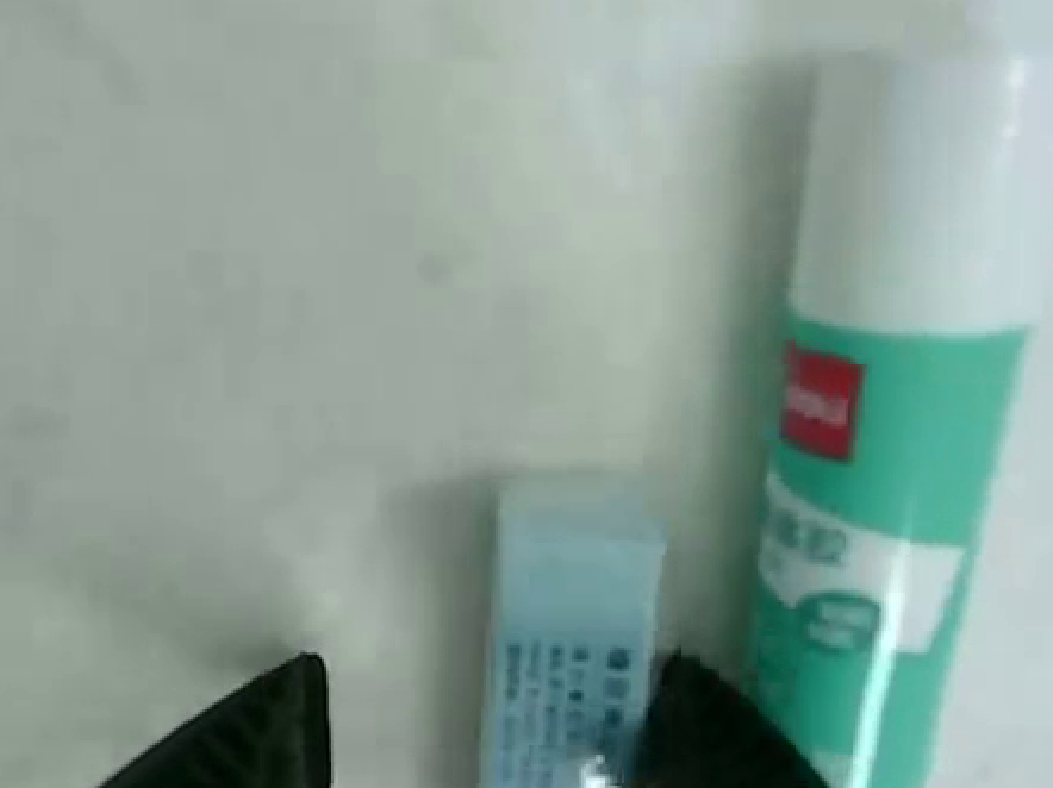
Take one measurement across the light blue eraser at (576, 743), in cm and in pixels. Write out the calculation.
Actual span ~ 1.9 cm
Edge pixels: (483, 737), (632, 747)
Span in pixels = sqrt((632 - 483)**2 + (747 - 737)**2) = 149 px
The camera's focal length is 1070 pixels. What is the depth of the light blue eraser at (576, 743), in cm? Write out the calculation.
Distance = focal length * actual span / span in pixels = 1070 * 1.9 / 149 = 13.6 cm
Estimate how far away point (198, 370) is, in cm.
14.5
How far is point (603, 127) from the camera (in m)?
0.132
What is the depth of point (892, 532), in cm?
12.3
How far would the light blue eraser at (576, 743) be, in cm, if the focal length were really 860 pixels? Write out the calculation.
Distance = focal length * actual span / span in pixels = 860 * 1.9 / 149 = 11.0 cm
